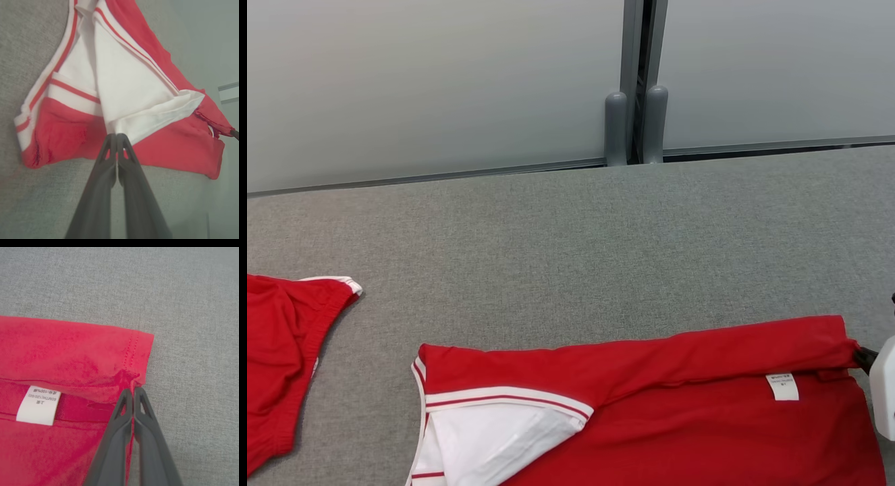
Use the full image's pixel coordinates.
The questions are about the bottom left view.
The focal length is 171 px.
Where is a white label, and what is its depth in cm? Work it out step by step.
Position in the image: (38, 405)
Endpoints: (21, 402), (56, 410)
Apparent size = √((56 − 21)² + (410 − 402)²) = 36 px
Physical size ≈ 2.5 cm
Depth = focal length × physical size / apparent size = 171 × 2.5 / 36 = 11.9 cm
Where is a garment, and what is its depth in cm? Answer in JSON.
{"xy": [14, 354], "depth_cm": 12.4}
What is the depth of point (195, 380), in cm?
14.6
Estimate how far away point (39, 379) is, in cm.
12.0
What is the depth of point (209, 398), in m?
0.143
